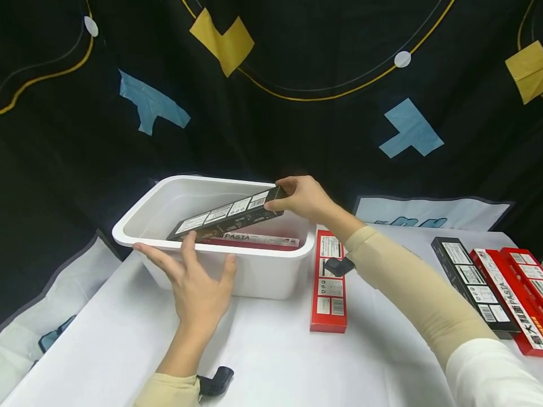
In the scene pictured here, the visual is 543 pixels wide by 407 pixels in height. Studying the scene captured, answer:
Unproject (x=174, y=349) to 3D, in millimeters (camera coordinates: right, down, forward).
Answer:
(-131, 224, 404)

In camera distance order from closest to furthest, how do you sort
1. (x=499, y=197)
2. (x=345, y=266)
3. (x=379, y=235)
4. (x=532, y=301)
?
(x=379, y=235)
(x=345, y=266)
(x=532, y=301)
(x=499, y=197)

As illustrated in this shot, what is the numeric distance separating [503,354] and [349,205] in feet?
1.652

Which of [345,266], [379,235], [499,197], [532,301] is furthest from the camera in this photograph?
[499,197]

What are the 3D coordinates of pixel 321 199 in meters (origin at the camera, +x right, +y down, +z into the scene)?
(0.084, -0.008, 0.450)

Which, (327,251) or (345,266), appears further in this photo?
(327,251)

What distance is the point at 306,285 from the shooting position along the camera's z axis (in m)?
0.604

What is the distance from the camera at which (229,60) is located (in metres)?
0.556

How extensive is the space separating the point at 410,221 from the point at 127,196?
707 mm

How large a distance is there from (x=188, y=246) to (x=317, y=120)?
36.5 centimetres

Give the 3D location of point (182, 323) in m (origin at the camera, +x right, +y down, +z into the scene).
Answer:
(-0.127, 0.195, 0.427)

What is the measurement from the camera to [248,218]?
21.49 inches

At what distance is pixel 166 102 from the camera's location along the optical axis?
1.990 ft

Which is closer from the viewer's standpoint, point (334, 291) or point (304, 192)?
point (304, 192)

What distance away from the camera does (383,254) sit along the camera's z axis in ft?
1.213

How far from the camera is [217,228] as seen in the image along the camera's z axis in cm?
58.1

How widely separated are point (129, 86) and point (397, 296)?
606 mm

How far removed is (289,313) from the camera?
54.6 cm

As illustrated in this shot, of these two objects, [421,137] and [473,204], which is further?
[473,204]

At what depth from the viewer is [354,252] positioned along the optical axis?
0.400 metres

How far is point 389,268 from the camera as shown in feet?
1.176

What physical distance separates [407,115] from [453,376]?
473mm

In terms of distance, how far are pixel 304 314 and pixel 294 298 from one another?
43 mm
